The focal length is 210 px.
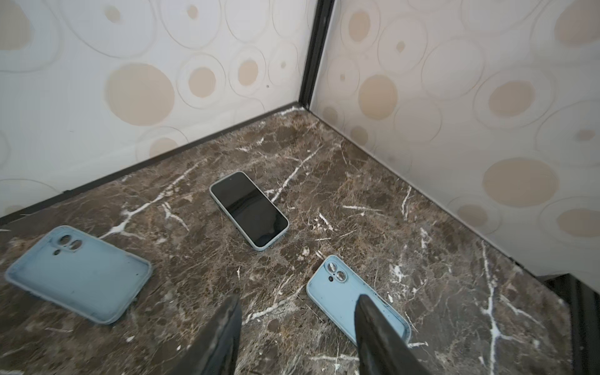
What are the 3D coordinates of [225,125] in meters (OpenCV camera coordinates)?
(-0.181, -0.145, 0.528)

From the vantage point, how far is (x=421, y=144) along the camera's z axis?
1.680 ft

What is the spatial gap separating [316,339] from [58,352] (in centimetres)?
29.0

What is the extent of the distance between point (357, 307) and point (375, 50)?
21.78 inches

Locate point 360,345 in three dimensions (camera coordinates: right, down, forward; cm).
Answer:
(2.6, 6.0, 8.6)

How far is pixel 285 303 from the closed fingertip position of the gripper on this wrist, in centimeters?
22.8

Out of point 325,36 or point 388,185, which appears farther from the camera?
point 325,36

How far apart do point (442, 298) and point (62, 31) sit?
64.3 centimetres

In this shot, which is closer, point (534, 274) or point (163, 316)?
point (163, 316)

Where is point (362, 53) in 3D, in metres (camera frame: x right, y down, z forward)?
(0.160, -0.305, 0.513)

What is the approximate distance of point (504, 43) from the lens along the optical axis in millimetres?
351

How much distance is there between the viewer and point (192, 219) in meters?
0.348

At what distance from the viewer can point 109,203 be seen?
1.110 ft

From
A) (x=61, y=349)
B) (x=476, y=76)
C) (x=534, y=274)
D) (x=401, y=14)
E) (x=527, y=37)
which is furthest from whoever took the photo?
(x=534, y=274)

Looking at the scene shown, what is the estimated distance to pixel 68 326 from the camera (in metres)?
0.242

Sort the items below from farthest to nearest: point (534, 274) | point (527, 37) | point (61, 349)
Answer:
point (534, 274) > point (527, 37) > point (61, 349)

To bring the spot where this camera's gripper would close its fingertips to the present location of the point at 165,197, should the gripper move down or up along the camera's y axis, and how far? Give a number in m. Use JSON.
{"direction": "up", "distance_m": 0.034}

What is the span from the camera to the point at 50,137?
31.1cm

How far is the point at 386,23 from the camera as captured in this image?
0.453 metres

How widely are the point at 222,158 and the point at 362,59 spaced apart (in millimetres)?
404

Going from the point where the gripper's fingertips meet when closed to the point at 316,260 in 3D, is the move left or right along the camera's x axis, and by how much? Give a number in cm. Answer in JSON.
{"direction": "right", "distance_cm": 3.2}

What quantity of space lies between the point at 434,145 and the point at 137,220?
610mm

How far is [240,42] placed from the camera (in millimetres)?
432

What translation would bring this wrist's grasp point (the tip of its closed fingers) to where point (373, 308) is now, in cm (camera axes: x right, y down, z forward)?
(3.1, -0.7, -1.2)

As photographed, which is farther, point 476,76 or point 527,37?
point 476,76

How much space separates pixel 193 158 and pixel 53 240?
223 millimetres

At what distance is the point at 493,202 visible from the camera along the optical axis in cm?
45.9
